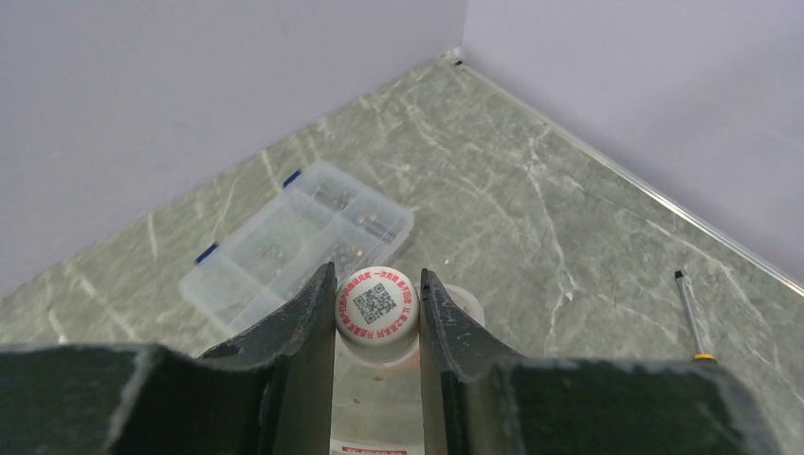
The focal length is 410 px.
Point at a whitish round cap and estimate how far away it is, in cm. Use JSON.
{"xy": [377, 298], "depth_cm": 11.9}
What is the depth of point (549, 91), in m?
0.605
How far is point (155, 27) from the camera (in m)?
0.357
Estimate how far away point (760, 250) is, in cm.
49.7
